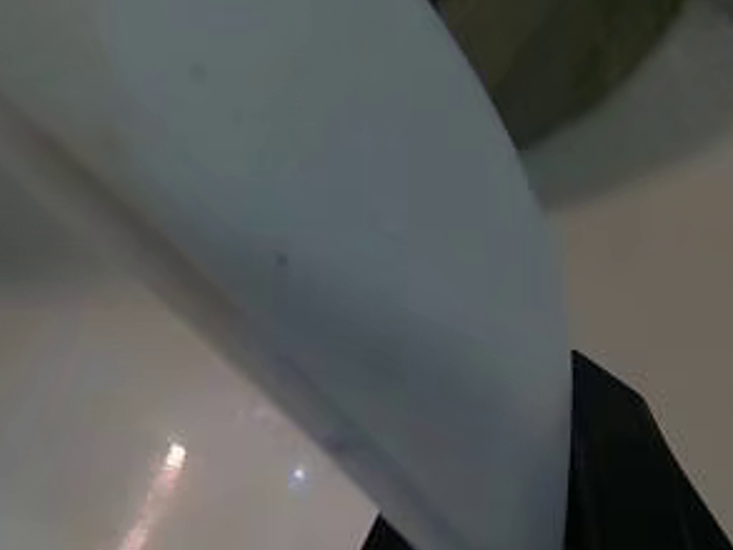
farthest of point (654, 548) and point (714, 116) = Point (714, 116)
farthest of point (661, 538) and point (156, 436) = Point (156, 436)
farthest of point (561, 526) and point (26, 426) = Point (26, 426)
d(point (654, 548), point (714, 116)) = 841 millimeters
